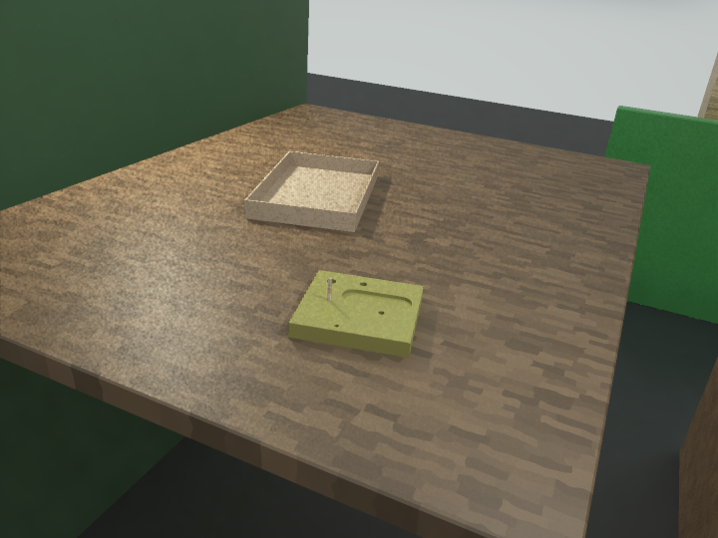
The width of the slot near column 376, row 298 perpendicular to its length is 3 cm.
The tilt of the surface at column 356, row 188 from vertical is 90 deg.
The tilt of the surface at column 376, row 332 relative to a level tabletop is 2 deg.
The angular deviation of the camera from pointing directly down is 63 deg.
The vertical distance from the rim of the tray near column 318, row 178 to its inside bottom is 3 cm.
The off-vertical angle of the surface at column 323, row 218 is 0 deg.
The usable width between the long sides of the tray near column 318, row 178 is 16 cm.
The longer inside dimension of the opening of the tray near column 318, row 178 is 25 cm.
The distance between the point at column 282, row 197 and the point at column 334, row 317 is 38 cm.
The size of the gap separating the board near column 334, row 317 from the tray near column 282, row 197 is 16 cm.
